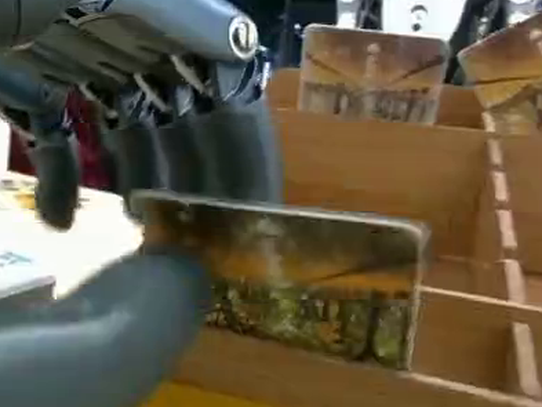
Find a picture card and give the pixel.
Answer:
(304, 279)

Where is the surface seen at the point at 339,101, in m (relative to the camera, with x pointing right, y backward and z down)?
(0.027, -0.239, -0.041)

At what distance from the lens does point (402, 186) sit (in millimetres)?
240

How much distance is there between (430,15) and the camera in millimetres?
1851

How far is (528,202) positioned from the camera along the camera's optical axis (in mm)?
229

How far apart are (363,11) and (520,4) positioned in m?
0.477

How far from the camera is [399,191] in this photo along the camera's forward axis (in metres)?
0.241

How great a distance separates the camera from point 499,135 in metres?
0.226

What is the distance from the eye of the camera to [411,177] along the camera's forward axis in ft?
0.781

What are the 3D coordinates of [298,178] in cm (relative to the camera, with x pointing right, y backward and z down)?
(1.1, -24.8, -1.1)

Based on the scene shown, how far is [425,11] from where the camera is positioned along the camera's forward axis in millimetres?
1859

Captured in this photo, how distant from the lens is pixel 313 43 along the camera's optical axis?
0.753 feet
